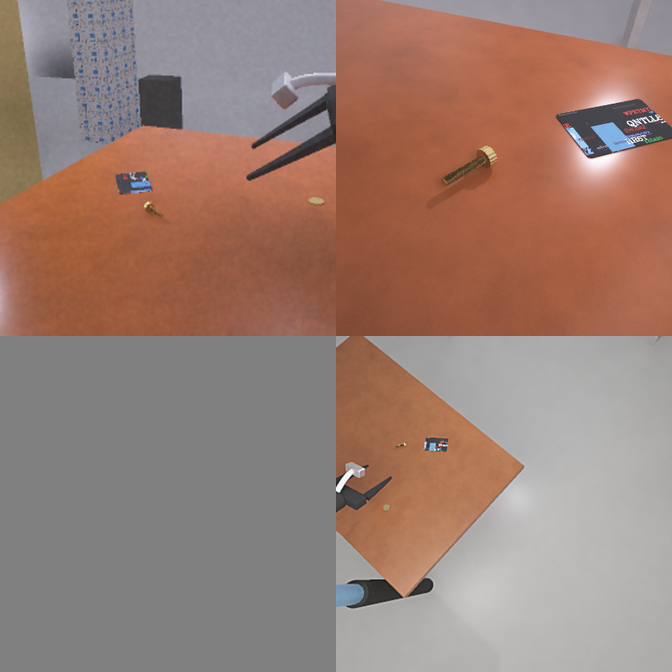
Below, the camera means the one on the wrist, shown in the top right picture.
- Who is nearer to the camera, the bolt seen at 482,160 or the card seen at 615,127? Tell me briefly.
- The bolt.
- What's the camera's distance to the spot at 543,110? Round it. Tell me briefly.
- The spot at 543,110 sits about 29cm away.
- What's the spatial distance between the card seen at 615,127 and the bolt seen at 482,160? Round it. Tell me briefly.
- Around 12cm, point to point.
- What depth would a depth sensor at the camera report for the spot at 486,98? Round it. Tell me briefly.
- Its depth is about 30cm.
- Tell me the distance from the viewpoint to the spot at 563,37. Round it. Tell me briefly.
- Looks like 39cm.
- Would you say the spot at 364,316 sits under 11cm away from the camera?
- no
